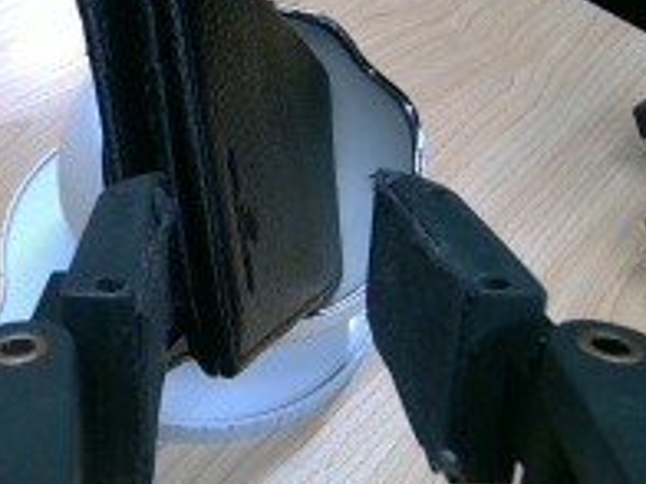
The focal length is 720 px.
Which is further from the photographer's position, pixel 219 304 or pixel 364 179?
pixel 364 179

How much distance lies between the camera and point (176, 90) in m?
0.120

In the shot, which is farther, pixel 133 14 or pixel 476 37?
pixel 476 37

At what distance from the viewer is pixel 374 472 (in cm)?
28.6

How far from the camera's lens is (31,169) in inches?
12.21

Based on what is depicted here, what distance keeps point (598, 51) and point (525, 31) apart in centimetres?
4.9

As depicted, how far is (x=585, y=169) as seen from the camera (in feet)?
1.400

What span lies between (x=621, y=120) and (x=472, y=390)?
0.426 meters

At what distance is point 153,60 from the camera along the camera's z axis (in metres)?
0.120

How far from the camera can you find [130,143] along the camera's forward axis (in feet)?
0.413

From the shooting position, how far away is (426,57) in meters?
0.457

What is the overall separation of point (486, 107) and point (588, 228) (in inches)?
3.66

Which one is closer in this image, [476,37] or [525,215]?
[525,215]

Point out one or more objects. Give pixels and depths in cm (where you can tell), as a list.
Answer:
- black folded wallet (225,126)
- white scalloped dish (393,133): 28.7 cm

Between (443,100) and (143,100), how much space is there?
13.10 inches

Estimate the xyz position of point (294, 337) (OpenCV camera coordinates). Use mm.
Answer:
(-10, 32, 244)

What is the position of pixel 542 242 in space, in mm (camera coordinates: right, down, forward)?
(107, -1, 384)

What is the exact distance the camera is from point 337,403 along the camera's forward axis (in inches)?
11.76
